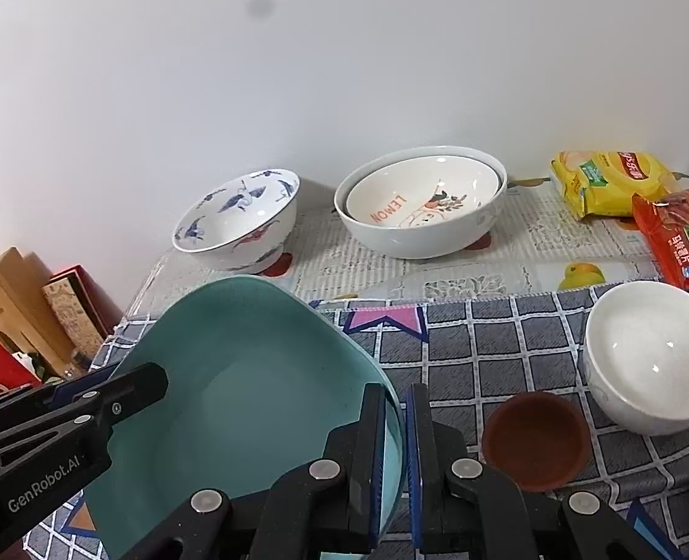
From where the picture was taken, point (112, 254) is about 67.8 centimeters away.
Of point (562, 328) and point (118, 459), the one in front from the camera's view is point (118, 459).
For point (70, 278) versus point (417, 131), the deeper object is point (70, 278).
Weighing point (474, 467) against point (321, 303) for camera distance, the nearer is point (474, 467).
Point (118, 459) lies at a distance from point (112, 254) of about 66.0 centimeters.
